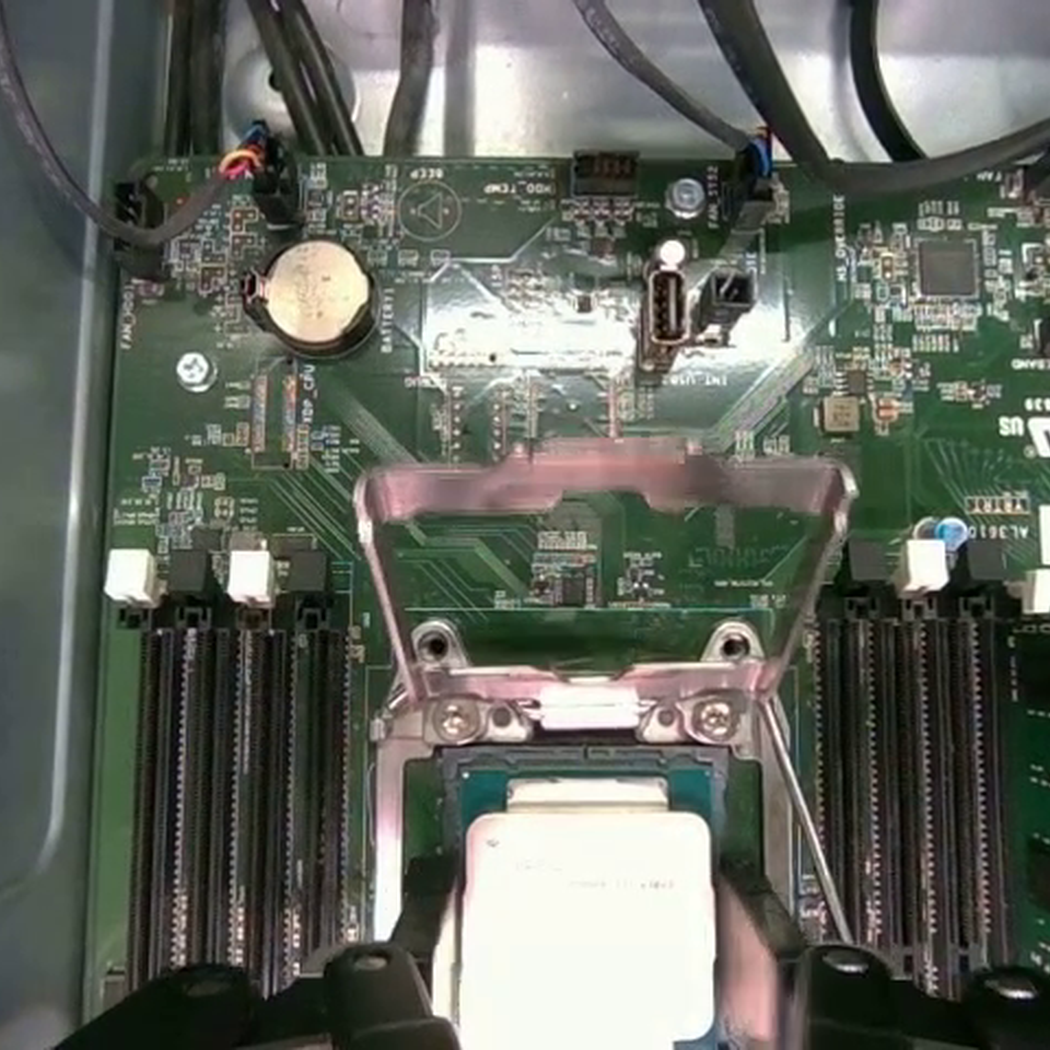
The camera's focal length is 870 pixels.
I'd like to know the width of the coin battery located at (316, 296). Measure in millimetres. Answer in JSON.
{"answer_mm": 24}

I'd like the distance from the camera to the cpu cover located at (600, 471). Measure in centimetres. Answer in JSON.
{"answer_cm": 16.5}

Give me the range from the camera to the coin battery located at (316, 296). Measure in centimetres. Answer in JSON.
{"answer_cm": 16.2}

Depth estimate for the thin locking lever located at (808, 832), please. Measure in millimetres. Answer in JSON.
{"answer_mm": 157}

